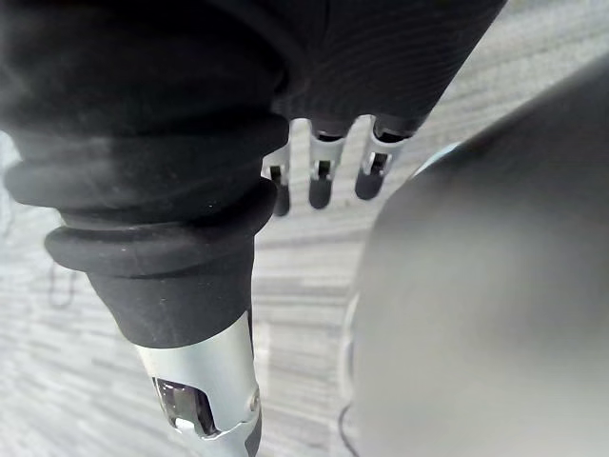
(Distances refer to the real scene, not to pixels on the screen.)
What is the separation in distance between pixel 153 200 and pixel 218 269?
2.0 centimetres

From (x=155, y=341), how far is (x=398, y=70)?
0.313 feet

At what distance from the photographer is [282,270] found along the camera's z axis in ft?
2.351

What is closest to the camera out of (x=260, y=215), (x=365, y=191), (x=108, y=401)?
(x=260, y=215)

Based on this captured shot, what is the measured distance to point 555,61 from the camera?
0.469 meters

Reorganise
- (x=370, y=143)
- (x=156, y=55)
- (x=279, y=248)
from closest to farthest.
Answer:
(x=156, y=55)
(x=370, y=143)
(x=279, y=248)

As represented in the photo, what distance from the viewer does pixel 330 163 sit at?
0.520 feet

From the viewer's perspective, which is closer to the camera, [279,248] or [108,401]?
[279,248]

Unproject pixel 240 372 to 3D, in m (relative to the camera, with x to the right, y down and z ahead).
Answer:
(-0.016, 0.036, 0.078)

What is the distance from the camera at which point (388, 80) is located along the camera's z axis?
0.086m

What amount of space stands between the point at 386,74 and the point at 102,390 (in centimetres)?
142.3

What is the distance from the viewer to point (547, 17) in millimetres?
480

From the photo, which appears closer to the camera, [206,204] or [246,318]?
[206,204]

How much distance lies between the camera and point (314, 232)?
68.0 cm

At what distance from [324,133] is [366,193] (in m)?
0.058

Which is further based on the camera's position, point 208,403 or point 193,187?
point 208,403

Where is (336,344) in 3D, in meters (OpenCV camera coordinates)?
(0.081, 0.227, 0.622)

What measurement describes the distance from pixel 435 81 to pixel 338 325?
0.585 m

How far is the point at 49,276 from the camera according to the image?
1469mm

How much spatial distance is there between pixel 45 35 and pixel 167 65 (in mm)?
16

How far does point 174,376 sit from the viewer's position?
6.8 centimetres

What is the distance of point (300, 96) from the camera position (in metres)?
0.090

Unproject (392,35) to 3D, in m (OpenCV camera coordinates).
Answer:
(0.022, -0.049, 0.069)
